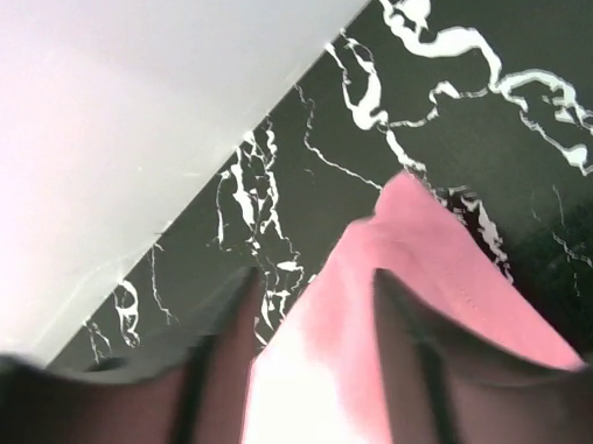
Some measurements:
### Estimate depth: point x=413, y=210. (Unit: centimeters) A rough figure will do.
16cm.

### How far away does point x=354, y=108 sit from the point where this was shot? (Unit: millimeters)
216mm.

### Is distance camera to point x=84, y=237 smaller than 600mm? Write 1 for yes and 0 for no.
1

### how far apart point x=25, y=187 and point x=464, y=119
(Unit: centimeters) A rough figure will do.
20cm.

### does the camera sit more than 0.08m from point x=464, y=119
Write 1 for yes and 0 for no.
1

